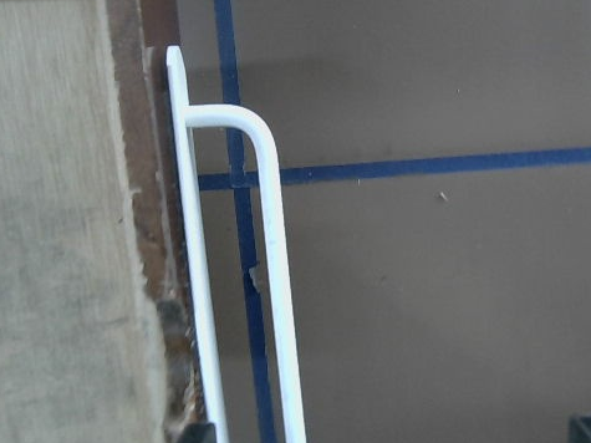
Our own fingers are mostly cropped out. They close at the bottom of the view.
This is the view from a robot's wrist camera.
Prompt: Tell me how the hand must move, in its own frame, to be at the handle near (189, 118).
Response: 6.5 centimetres left / 8.8 centimetres up / 4.4 centimetres forward

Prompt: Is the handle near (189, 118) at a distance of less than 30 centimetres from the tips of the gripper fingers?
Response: yes

